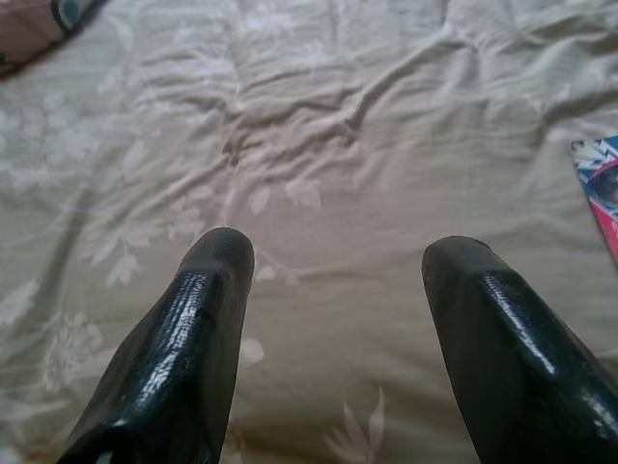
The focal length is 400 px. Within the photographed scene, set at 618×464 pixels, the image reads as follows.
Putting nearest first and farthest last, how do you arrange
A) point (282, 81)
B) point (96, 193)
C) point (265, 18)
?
point (96, 193)
point (282, 81)
point (265, 18)

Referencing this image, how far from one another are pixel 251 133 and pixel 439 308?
1.182 feet

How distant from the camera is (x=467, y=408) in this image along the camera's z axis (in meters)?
0.08

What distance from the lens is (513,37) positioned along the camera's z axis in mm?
447

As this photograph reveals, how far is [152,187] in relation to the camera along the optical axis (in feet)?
1.29

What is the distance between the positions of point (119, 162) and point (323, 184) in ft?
0.74

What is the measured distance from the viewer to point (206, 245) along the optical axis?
0.305 feet

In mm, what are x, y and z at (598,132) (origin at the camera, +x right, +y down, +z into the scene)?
(272, -93, 360)

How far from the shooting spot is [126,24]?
1.860ft

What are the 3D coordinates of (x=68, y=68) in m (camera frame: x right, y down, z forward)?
(-0.323, -0.220, 0.521)

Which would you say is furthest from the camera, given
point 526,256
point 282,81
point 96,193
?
point 282,81

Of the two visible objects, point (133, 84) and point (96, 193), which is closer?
point (96, 193)

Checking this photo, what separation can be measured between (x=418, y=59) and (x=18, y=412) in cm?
50.8

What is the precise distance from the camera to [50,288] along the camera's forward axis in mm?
346

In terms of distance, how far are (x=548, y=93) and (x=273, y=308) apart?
349mm

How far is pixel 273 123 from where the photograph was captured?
42.1cm

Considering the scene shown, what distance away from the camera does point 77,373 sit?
0.999 ft

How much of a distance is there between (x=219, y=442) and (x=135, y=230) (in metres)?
0.33

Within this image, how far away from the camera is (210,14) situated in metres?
0.56

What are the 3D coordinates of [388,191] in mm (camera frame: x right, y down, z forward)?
(73, -36, 356)

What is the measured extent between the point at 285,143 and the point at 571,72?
1.015 feet

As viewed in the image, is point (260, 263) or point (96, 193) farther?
point (96, 193)

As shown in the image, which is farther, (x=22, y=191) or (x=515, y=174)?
(x=22, y=191)
